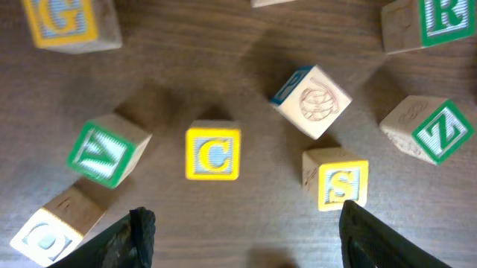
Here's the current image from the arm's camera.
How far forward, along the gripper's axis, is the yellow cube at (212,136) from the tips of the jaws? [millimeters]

49

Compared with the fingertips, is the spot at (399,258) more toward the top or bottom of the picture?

bottom

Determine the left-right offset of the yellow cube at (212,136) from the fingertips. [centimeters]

1.3 to the left

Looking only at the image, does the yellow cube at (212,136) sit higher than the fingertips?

yes

